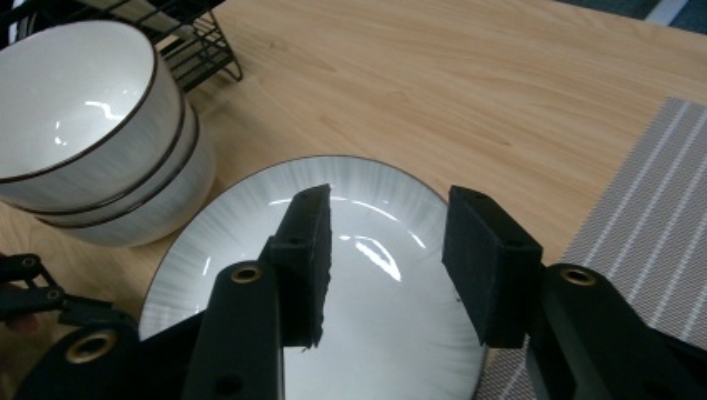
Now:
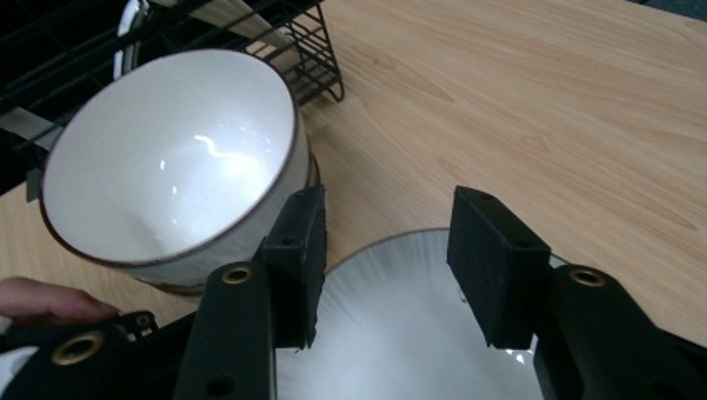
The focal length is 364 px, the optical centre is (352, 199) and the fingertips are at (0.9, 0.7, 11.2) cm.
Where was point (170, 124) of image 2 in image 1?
[62, 91]
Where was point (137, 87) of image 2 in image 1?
[23, 57]
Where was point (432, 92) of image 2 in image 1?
[318, 65]
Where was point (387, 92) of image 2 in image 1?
[280, 69]
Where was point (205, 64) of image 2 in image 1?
[85, 35]
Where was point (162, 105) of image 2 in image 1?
[51, 74]
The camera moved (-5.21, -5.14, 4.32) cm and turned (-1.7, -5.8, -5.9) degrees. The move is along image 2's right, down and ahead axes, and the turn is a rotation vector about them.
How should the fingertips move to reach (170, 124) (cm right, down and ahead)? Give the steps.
Match in image 1: (62, 91)
Lens distortion: small
Without the rotation = (62, 91) rotated by (1.7, 5.8, 5.9) degrees = (127, 61)
Parallax in y = 61 - 124 = -63 px
Pixels from centre = 61 - 199 = -138 px
Depth = (focal length · move down - pixels from centre · move ahead) / parallax = (364 · (-5.14) - (-138) · 4.32) / (-63) = (-1870.96 - (-596.16)) / (-63) = -1274.8 / (-63) = 20.2 cm
Right of the camera = (x - centre x) · depth / focal length = (170 - 352) · 20.2 / 364 = -10.1 cm
Down from the camera = (y - centre y) · depth / focal length = (124 - 199) · 20.2 / 364 = -4.2 cm
From the fingertips = (right, down, depth) - fingertips = (-10.1, -4.2, 20.2) - (0.9, 0.7, 11.2) = (-11.0, -4.9, 9.0) cm
Is that point where the fingertips would close? no
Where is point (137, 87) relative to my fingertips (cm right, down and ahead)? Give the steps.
Match in image 1: (23, 57)
Lens distortion: small
Without the rotation = (23, 57) rotated by (1.7, 5.8, 5.9) degrees = (96, 27)
Parallax in y = 27 - 87 = -60 px
Pixels from centre = 27 - 199 = -172 px
Depth = (focal length · move down - pixels from centre · move ahead) / parallax = (364 · (-5.14) - (-172) · 4.32) / (-60) = (-1870.96 - (-743.04)) / (-60) = -1127.92 / (-60) = 18.8 cm
Right of the camera = (x - centre x) · depth / focal length = (137 - 352) · 18.8 / 364 = -11.1 cm
Down from the camera = (y - centre y) · depth / focal length = (87 - 199) · 18.8 / 364 = -5.8 cm
From the fingertips = (right, down, depth) - fingertips = (-11.1, -5.8, 18.8) - (0.9, 0.7, 11.2) = (-12.0, -6.5, 7.6) cm
Is that point where the fingertips would close? no
